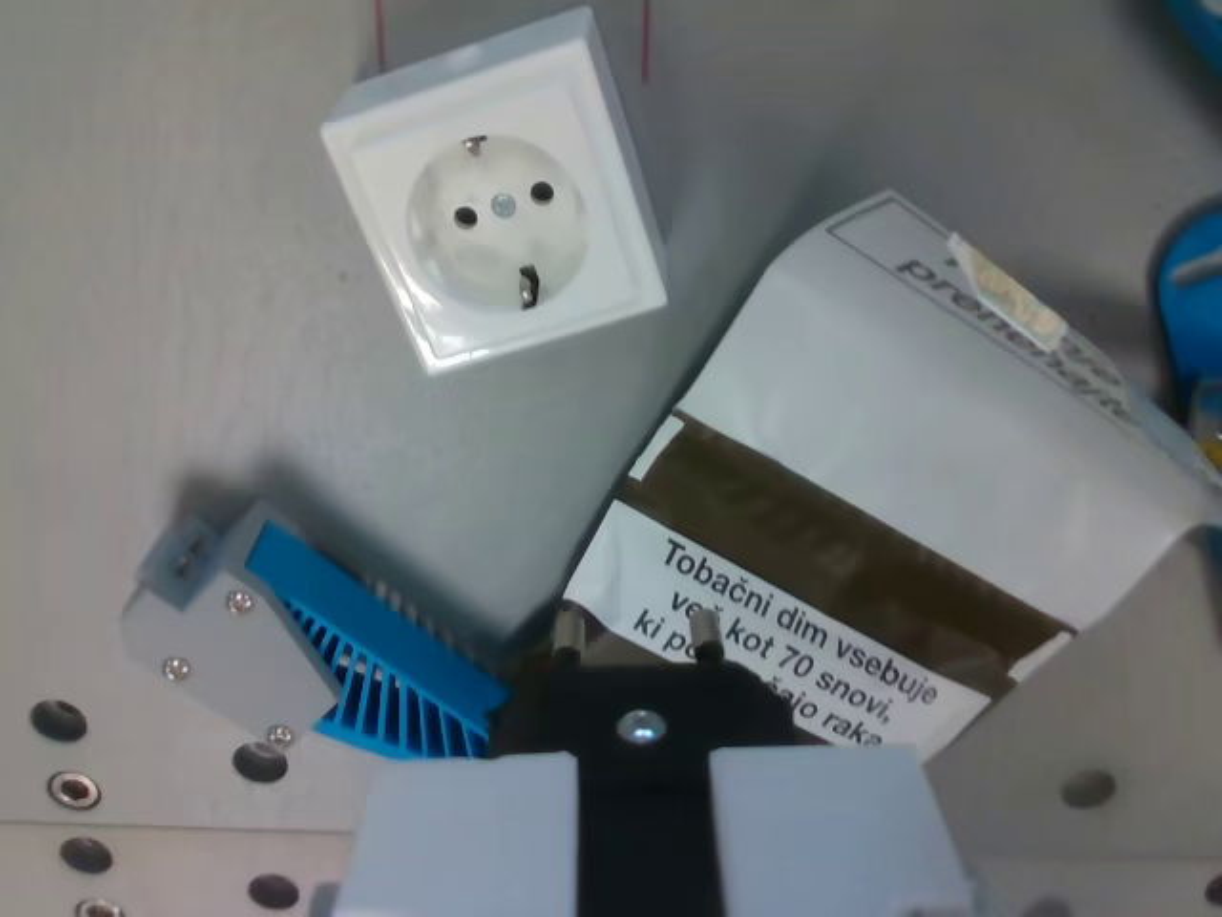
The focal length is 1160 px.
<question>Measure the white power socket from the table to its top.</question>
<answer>0.052 m.</answer>
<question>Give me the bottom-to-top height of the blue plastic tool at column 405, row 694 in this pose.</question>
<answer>0.035 m.</answer>
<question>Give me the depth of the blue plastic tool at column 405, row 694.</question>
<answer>0.339 m.</answer>
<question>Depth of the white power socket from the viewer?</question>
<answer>0.267 m.</answer>
